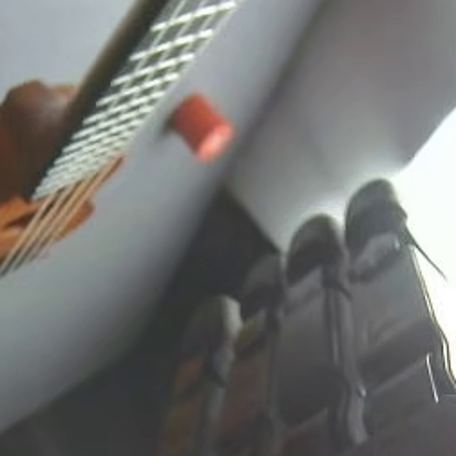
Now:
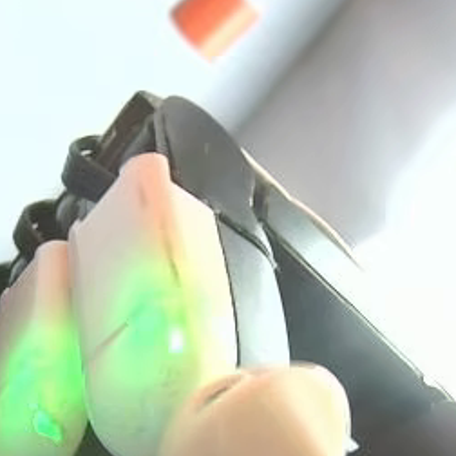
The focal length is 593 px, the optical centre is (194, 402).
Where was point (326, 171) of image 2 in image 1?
[405, 52]
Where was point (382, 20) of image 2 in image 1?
out of view
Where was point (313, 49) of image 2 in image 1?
out of view
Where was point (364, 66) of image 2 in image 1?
out of view
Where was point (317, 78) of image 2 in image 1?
out of view
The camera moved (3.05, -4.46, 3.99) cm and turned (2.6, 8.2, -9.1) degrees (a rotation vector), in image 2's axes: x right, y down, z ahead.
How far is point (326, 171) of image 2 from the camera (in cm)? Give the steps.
Match in image 1: (405, 52)
Lens distortion: small
Without the rotation = (405, 52) rotated by (-2.6, -8.2, 9.1) degrees = (356, 130)
Parallax in y = 130 - 171 = -41 px
Pixels from centre = 130 - 402 = -272 px
Depth = (focal length × move down - pixels from centre × move ahead) / parallax = (593 × (-4.46) - (-272) × 3.99) / (-41) = (-2644.78 - (-1085.28)) / (-41) = -1559.5 / (-41) = 38.0 cm
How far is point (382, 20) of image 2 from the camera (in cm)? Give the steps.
Match in image 1: out of view, so can't triangulate
Depth by eye ≈ 33.6 cm
